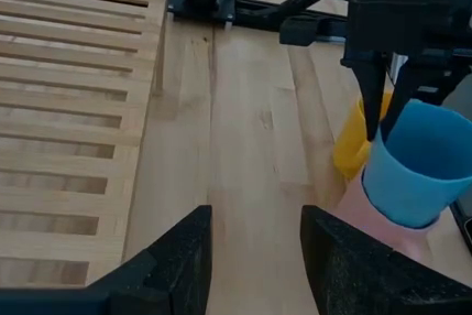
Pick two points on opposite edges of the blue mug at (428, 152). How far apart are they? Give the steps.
Physical size ≈ 10.5 cm
Edge pixels: (373, 206), (464, 118)
Apparent size = √((464 − 373)² + (206 − 118)²) = 127 px
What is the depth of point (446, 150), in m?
0.315
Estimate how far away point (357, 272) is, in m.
0.071
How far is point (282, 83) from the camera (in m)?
0.598
